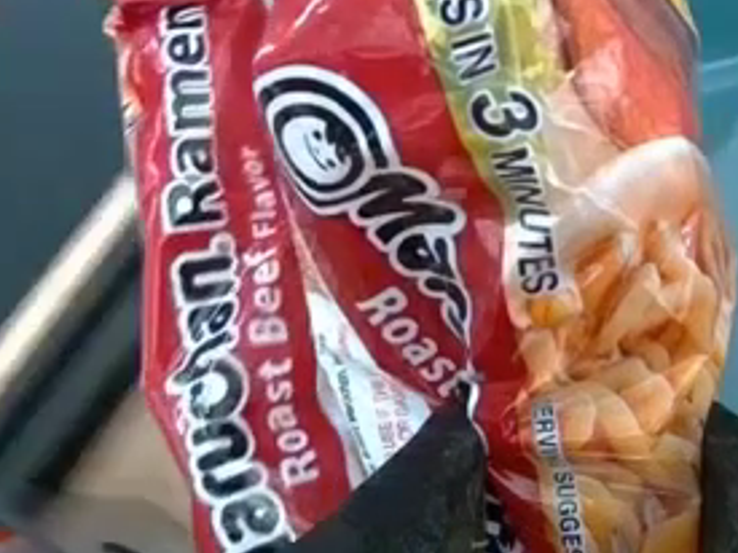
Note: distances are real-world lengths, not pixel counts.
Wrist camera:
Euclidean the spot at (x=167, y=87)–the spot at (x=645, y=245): 8cm
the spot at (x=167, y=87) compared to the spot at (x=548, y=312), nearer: The spot at (x=548, y=312)
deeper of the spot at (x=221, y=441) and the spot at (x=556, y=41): The spot at (x=221, y=441)
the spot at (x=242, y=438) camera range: 12cm
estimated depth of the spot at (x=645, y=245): 9cm
